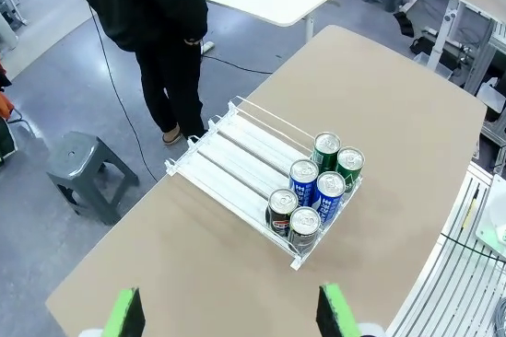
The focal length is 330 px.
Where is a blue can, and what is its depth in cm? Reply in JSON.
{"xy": [304, 168], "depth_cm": 58.2}
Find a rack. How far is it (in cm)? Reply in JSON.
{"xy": [242, 159], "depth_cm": 76.7}
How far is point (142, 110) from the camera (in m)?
2.14
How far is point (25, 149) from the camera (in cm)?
209.6
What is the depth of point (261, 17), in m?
1.07
